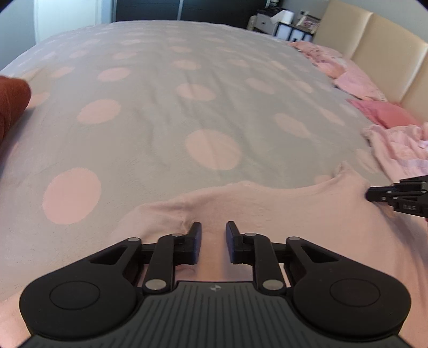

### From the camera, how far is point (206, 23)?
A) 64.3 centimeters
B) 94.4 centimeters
B

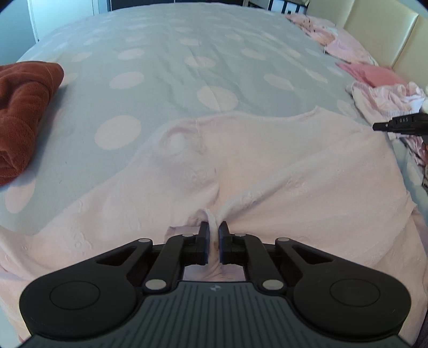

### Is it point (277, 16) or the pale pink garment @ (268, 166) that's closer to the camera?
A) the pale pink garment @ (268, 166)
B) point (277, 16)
A

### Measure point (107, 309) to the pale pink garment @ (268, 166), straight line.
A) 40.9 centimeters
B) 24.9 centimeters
B

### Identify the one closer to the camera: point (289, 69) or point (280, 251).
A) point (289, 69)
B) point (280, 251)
B

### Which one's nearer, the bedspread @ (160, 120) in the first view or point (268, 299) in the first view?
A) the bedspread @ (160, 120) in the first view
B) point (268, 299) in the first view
B

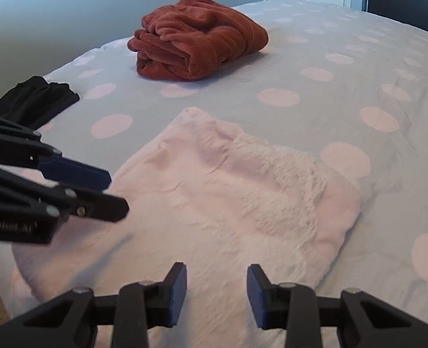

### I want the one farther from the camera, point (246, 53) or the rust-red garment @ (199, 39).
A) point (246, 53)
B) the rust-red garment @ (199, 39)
A

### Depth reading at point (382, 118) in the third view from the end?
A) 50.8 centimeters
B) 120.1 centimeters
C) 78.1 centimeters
A

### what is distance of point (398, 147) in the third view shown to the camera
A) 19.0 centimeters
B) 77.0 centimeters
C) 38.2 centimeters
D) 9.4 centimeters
C

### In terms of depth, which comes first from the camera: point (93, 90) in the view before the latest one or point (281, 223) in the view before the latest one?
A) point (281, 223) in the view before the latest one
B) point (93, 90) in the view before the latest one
A

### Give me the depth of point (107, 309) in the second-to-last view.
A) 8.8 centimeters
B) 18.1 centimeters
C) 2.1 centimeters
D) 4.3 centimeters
D

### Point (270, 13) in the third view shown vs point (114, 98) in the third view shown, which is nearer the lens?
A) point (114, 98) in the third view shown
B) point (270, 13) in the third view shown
A

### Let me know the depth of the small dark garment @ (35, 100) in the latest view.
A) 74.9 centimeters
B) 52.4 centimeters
B

